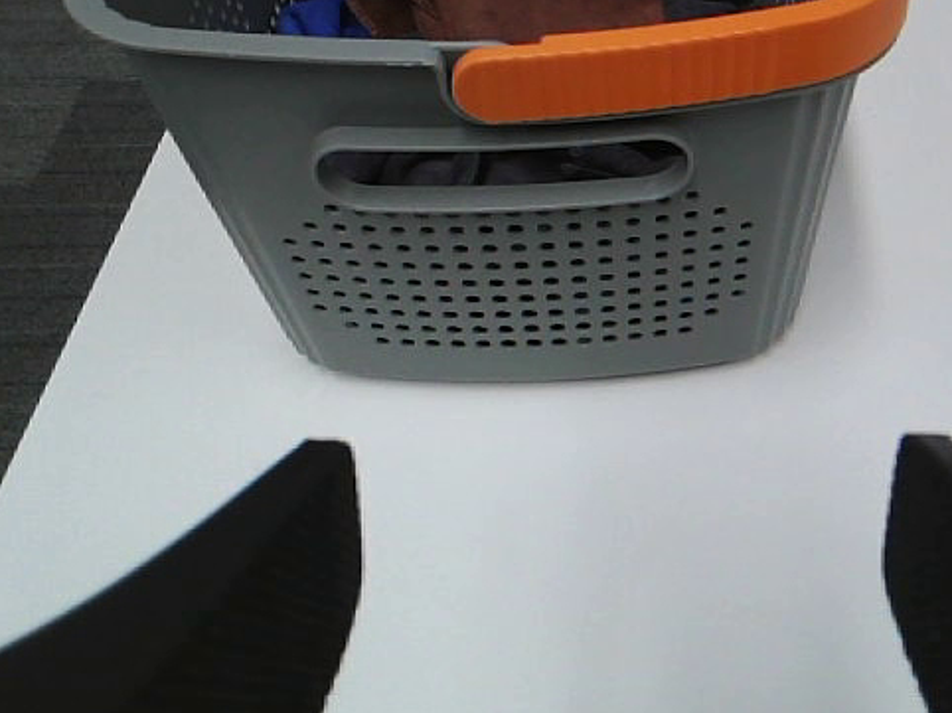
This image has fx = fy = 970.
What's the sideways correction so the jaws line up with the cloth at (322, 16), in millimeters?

Left: 134 millimetres.

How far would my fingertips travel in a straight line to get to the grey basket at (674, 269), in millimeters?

About 242 millimetres.

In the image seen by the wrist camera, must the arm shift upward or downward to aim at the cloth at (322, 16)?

Up.

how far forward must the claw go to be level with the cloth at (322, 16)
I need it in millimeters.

About 366 millimetres.

